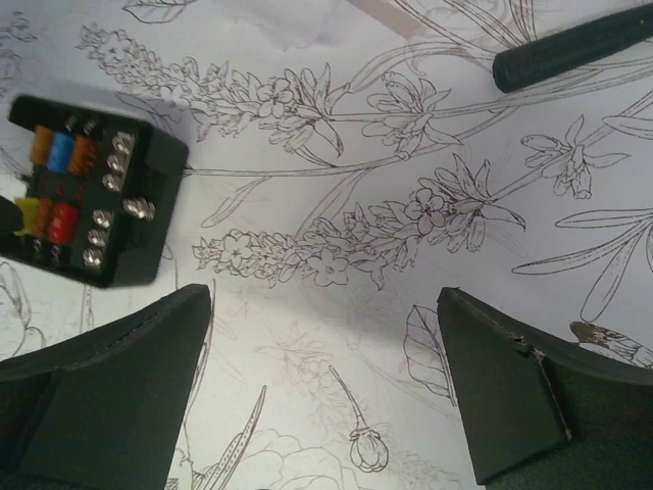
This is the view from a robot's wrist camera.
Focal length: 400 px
Prompt: depth of the surface at x=307, y=322
Tell me briefly.
Response: Depth: 20.6 cm.

Prompt: Distance from camera: which is greater, the surface at x=69, y=346 or the surface at x=60, y=335? Tell me briefly.
Response: The farther one is the surface at x=60, y=335.

Prompt: i need the depth for the surface at x=354, y=470
Tell me briefly.
Response: 19.8 cm, roughly.

Prompt: Quick one: the surface at x=588, y=242 nearer the lens than the surface at x=312, y=82? Yes or no?
Response: yes

